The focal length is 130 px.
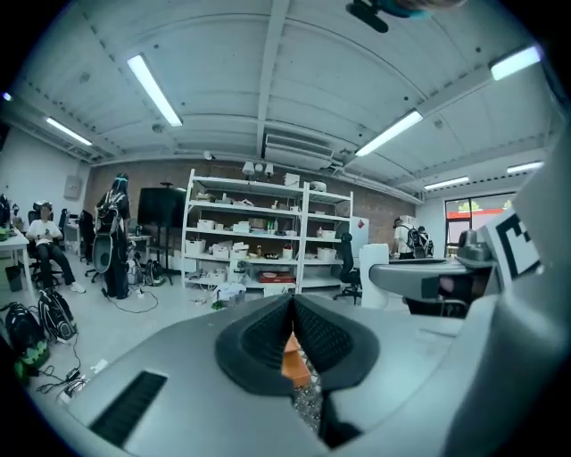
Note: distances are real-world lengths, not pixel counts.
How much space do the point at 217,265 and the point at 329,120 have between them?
3.347 m

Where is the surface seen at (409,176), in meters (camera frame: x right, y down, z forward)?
(3.176, -1.296, 2.671)

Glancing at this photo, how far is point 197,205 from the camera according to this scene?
2.063m

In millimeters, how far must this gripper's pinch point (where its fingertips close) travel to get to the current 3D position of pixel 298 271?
2263

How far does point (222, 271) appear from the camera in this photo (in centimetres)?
210.5

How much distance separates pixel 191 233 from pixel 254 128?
92.55 inches

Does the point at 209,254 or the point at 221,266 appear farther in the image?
the point at 221,266

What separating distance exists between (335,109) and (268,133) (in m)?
1.239

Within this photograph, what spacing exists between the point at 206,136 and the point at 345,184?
11.159 ft

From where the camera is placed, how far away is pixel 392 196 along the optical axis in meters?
3.559

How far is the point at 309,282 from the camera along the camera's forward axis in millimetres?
2448

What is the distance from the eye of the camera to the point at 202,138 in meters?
2.284

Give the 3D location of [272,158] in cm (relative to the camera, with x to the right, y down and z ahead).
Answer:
(-31.6, -139.7, 259.8)

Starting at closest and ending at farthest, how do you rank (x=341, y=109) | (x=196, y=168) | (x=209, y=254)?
1. (x=341, y=109)
2. (x=209, y=254)
3. (x=196, y=168)

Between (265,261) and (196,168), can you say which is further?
(196,168)

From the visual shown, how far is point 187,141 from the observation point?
2301 mm

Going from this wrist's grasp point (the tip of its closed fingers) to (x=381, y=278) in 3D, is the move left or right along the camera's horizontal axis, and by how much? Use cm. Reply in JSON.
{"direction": "right", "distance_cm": 9.4}

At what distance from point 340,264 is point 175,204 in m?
3.492

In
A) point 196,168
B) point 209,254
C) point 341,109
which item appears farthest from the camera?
point 196,168

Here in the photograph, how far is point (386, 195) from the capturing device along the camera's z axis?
3509mm

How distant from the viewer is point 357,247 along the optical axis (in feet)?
8.389

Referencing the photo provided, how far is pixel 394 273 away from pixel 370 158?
337.5cm

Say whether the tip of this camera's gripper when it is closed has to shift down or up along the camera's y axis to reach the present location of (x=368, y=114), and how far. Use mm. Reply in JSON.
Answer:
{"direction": "up", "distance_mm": 1699}

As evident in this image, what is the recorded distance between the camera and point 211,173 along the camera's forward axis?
8.463 ft

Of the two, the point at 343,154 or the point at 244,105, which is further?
the point at 343,154

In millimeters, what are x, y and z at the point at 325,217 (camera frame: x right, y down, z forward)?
(679, -157, 2392)

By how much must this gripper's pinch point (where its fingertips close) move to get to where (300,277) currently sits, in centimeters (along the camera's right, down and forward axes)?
(20.5, 83.2, 212.2)
